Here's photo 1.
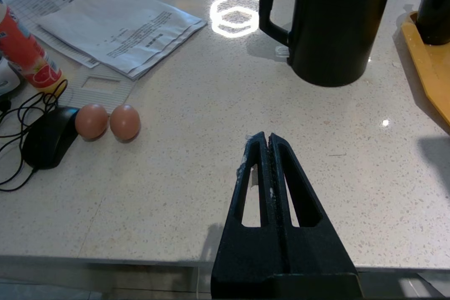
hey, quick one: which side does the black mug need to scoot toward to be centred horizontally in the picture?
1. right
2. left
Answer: 2
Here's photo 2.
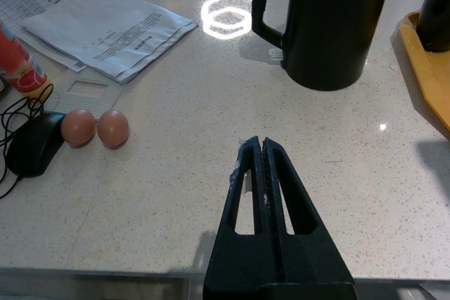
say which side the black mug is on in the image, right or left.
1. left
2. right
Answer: 2
